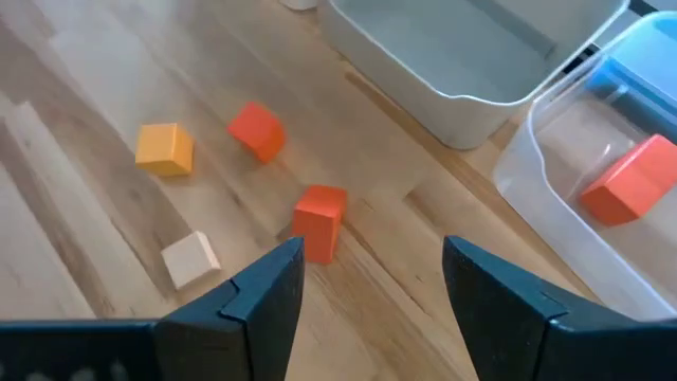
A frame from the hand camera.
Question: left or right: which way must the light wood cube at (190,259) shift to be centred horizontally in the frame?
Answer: Right.

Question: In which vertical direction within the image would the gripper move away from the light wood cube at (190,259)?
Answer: Up.

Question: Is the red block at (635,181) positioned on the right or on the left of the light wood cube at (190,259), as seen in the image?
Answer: Right.

